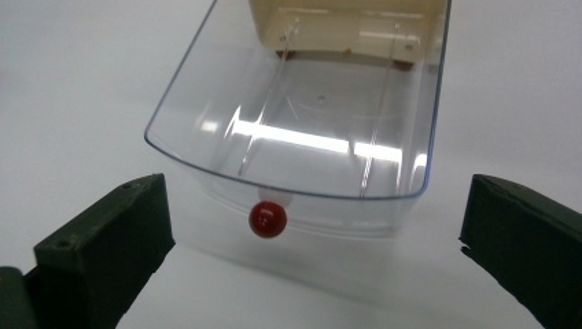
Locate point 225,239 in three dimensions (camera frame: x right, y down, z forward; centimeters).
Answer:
(-3.7, 4.3, 17.1)

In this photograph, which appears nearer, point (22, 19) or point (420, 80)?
point (420, 80)

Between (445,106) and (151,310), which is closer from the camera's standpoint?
(151,310)

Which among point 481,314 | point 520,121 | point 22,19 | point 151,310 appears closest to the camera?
point 481,314

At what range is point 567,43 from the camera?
21.1 centimetres

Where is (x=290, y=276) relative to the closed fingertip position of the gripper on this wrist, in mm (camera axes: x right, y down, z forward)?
(-9, 52, 42)

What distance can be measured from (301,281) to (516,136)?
0.153 metres

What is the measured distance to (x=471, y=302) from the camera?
13.5 centimetres

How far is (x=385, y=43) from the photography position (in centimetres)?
22.1

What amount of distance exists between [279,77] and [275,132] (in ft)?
0.185

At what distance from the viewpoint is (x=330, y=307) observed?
143 millimetres

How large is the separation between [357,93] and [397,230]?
10.5 cm

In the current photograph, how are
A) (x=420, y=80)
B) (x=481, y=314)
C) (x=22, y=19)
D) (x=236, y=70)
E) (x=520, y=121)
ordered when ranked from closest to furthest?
1. (x=481, y=314)
2. (x=520, y=121)
3. (x=420, y=80)
4. (x=236, y=70)
5. (x=22, y=19)

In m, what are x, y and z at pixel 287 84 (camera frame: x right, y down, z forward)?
(-0.002, -0.062, 0.233)

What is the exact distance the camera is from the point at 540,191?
6.19 inches

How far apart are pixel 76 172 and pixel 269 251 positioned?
0.530 ft

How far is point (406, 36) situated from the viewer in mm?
221

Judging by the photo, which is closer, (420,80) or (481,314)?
(481,314)

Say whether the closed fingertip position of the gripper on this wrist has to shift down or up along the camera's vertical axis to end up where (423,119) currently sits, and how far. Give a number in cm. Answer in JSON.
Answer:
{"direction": "up", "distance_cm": 3.6}

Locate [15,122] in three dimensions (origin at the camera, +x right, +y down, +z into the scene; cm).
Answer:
(-24.3, -3.7, 26.2)

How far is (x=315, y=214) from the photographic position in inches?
6.72

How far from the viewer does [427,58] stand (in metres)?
0.222

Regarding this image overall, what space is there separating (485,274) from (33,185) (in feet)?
0.962

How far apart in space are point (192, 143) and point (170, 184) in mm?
35

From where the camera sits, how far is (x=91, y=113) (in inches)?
9.95

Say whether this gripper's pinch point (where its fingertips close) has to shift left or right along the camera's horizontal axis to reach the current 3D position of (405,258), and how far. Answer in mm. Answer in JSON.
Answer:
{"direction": "right", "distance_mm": 49}

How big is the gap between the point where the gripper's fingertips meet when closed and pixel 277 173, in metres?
0.080
